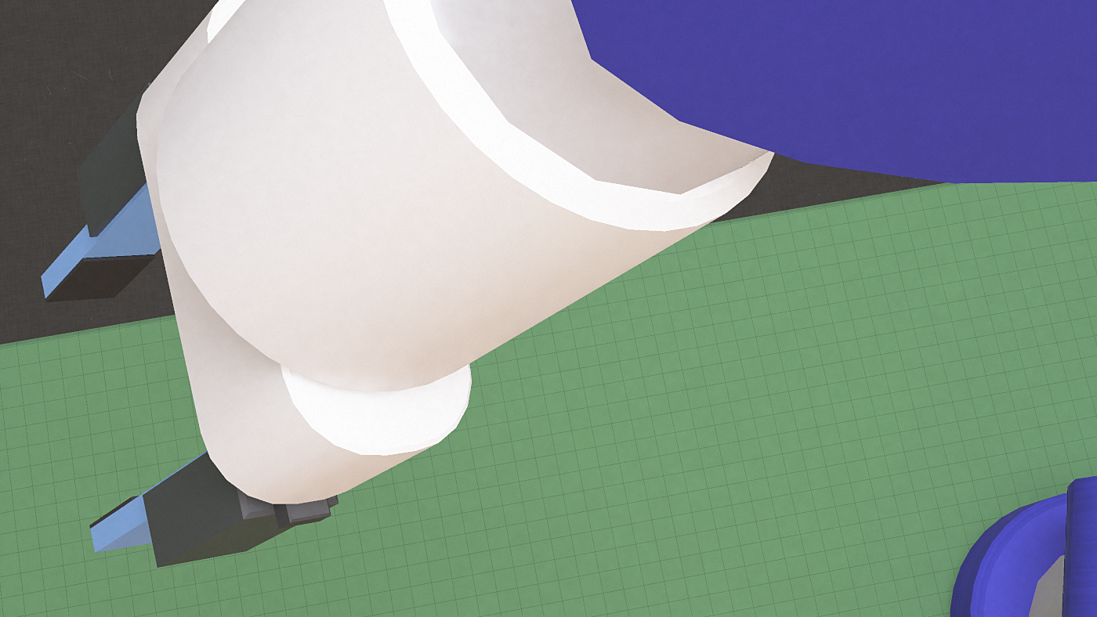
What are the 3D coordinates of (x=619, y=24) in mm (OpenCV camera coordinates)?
(7, -28, 151)

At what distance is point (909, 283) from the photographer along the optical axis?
0.663m

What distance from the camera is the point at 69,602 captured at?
24.27 inches

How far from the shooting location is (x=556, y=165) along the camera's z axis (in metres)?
0.191

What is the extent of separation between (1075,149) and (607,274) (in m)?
0.072

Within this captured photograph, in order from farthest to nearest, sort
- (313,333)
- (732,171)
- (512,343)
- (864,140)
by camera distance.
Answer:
(512,343) → (313,333) → (732,171) → (864,140)

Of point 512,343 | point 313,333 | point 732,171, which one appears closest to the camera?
point 732,171

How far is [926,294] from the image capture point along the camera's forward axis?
66.2 centimetres

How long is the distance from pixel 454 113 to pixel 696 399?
0.470 meters

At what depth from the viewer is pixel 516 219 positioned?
7.76 inches

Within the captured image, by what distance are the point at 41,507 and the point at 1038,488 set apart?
0.415 m

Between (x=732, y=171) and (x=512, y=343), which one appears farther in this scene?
(x=512, y=343)

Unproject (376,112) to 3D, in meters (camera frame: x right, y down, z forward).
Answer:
(-0.022, -0.025, 0.195)

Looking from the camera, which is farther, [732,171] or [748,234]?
[748,234]

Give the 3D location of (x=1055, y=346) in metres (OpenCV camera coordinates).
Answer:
(0.219, 0.016, 0.659)

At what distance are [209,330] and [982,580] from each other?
416mm

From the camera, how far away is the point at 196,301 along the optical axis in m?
0.274

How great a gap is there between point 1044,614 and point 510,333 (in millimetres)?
408

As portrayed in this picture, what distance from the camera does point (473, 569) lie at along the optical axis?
62.6 cm

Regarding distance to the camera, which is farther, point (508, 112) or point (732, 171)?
point (732, 171)

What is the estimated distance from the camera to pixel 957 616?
2.024 ft

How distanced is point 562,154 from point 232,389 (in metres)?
0.099

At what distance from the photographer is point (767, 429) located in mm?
645
